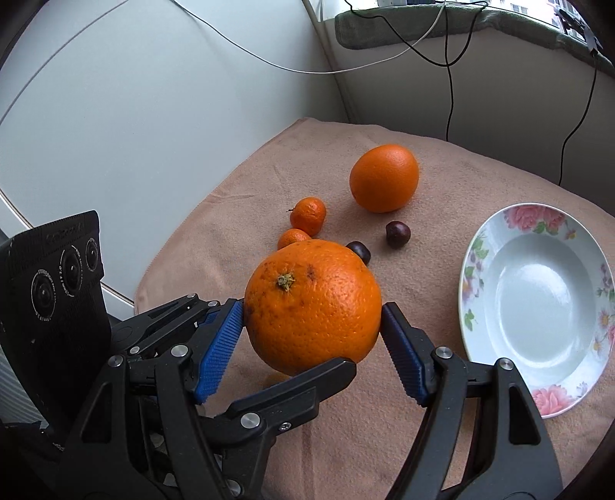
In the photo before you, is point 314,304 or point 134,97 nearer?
point 314,304

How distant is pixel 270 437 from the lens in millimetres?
63

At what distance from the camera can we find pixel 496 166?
0.695ft

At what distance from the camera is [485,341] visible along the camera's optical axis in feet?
0.389

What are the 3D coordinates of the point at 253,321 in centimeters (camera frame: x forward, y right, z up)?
(10.3, -2.5, -3.6)

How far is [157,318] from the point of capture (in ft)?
0.415

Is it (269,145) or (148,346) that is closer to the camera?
(148,346)

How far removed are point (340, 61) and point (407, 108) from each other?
0.586 ft

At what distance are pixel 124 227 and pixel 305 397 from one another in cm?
35.1

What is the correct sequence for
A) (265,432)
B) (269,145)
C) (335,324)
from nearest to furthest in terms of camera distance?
1. (265,432)
2. (335,324)
3. (269,145)

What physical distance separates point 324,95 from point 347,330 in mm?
512

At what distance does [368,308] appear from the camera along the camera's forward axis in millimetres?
99

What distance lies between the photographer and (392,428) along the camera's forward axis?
0.397ft

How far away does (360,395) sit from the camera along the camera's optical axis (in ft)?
0.476

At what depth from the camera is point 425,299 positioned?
0.565 feet

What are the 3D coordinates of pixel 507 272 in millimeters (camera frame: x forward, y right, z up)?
(145, 166, -25)

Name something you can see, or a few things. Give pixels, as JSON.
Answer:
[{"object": "flowered plate", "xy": [538, 308]}]

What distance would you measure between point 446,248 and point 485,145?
295mm
